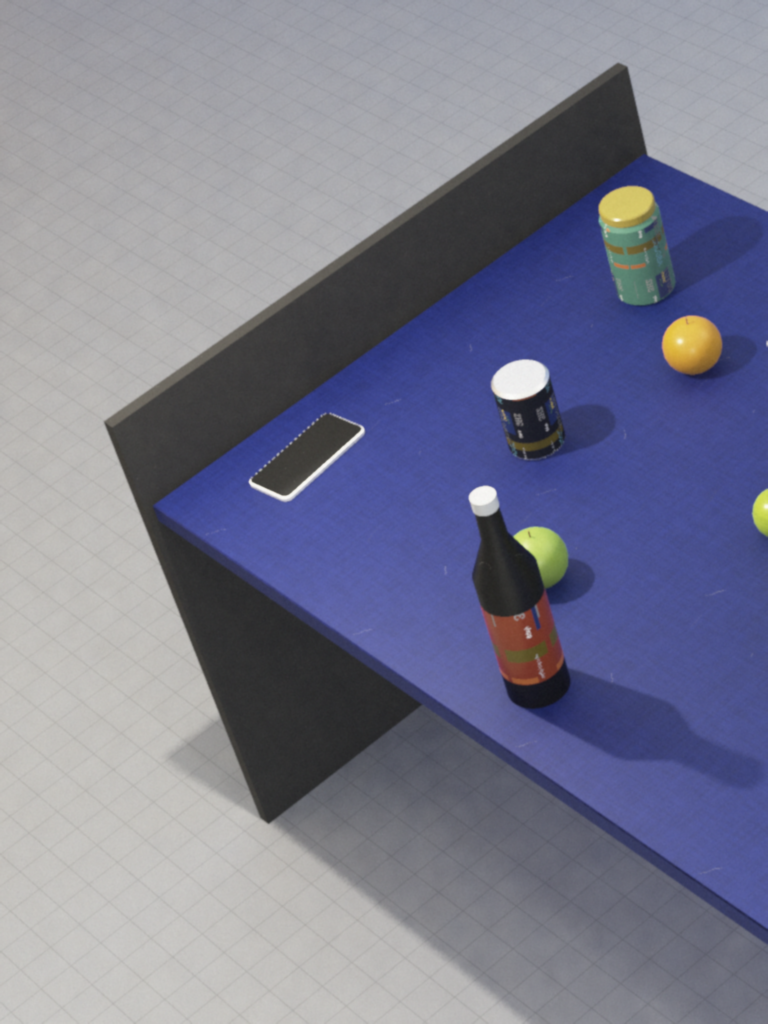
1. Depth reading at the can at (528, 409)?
3.82 m
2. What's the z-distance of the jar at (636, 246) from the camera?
3.99 m
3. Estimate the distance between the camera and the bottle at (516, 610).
3.45 m
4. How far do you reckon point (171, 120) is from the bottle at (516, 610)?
2.62 m
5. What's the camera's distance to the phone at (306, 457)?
3.98 m
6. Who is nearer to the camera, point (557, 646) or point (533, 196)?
Point (557, 646)
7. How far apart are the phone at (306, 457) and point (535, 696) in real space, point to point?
0.60 m
